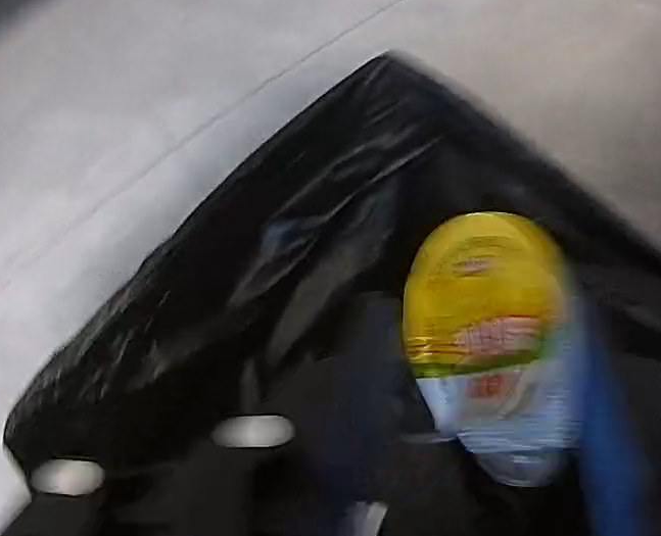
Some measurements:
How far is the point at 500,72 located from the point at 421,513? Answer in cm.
38.8 cm
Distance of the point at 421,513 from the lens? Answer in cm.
40.5 cm
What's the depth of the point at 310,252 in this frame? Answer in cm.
36.8 cm
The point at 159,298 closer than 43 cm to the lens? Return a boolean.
True
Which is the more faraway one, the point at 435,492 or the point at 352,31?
The point at 352,31
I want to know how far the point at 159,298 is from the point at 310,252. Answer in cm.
9.2 cm
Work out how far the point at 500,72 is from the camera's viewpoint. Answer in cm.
54.5 cm
